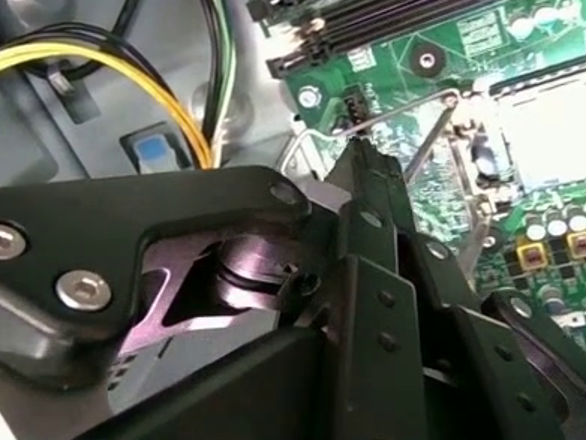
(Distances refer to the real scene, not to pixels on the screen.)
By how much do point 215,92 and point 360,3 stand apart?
0.059 meters

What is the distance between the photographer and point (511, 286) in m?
0.236

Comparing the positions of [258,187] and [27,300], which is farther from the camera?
[258,187]

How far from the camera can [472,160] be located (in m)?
0.210

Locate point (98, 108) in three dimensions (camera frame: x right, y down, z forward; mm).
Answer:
(-82, -47, 252)

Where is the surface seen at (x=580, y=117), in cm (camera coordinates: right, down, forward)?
(9.5, -3.4, 19.0)

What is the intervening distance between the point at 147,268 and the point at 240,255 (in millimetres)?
23

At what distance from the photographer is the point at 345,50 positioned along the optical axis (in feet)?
0.653

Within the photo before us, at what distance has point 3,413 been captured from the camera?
0.227ft

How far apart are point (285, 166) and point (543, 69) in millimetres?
96

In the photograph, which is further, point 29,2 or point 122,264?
point 29,2

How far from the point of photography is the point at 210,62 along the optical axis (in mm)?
227

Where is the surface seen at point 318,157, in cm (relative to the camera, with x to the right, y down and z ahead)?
(1.0, -2.4, 23.2)

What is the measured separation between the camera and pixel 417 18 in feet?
0.619

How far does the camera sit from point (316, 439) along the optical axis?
0.069 metres

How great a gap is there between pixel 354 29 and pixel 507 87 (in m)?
0.054

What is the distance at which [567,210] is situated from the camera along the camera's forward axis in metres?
0.212

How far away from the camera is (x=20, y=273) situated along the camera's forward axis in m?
0.073

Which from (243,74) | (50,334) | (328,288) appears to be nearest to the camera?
(50,334)

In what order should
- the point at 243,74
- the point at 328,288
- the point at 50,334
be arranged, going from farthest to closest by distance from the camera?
the point at 243,74 → the point at 328,288 → the point at 50,334

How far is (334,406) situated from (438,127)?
0.153 metres

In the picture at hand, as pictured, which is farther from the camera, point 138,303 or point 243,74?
point 243,74

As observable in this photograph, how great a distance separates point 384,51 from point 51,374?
160 mm
